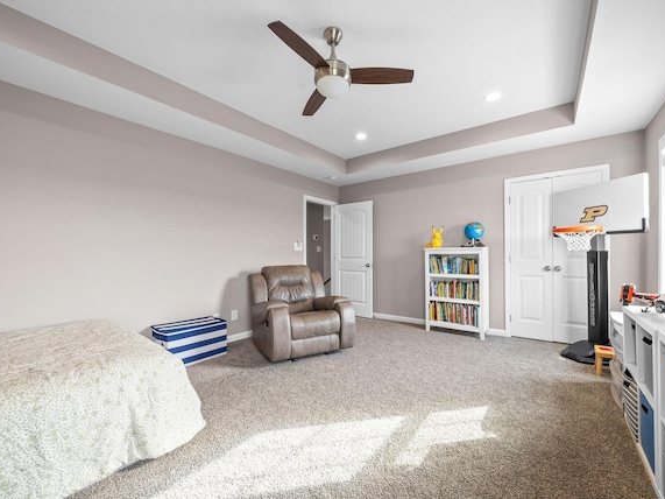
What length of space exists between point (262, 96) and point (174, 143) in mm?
1140

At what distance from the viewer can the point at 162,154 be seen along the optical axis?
312 cm

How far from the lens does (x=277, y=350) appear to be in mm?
2811

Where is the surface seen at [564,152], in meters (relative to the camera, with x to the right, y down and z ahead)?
(2.68, -1.12, 3.35)

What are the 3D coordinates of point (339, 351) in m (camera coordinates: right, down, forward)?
(0.08, 1.10, 3.24)

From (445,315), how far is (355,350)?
143 centimetres

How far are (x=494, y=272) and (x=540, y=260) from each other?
535mm

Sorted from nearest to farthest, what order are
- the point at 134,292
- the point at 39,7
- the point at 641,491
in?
the point at 641,491 → the point at 39,7 → the point at 134,292

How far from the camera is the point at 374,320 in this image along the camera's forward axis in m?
4.79

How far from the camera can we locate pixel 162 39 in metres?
2.07

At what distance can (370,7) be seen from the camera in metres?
1.76

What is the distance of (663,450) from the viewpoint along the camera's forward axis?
1197 mm

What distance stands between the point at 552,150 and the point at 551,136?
1.28 feet

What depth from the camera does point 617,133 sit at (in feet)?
9.99

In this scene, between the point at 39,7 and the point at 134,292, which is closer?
the point at 39,7

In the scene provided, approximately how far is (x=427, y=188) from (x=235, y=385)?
3504mm

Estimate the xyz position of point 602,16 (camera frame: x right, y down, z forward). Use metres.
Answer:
(1.44, -1.24, 1.55)

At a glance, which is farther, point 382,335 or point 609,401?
point 382,335

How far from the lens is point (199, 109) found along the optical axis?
277 cm

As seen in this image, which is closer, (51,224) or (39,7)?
(39,7)

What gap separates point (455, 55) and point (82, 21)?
2.47 meters

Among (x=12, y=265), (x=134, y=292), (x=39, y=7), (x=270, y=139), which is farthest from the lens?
(x=270, y=139)

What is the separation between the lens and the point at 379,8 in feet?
5.79
